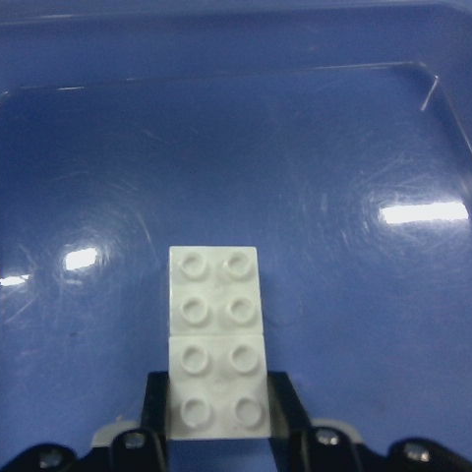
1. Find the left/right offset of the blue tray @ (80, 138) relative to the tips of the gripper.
Left 0.058 m
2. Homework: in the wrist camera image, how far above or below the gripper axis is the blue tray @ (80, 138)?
Up 0.096 m
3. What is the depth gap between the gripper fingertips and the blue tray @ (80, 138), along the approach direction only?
Approx. 0.054 m
